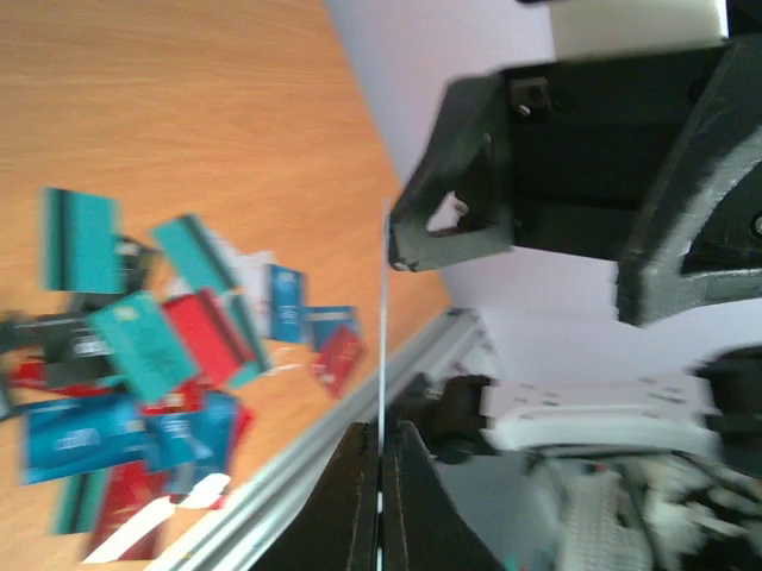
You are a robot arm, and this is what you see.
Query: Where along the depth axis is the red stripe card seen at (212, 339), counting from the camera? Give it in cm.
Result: ~43.4 centimetres
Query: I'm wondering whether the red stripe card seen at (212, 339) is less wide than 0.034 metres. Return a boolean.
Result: false
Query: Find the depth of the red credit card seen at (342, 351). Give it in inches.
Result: ~22.2 inches
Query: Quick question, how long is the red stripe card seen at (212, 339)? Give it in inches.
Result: ~3.4 inches
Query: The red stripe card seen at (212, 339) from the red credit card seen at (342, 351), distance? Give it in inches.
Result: ~6.8 inches
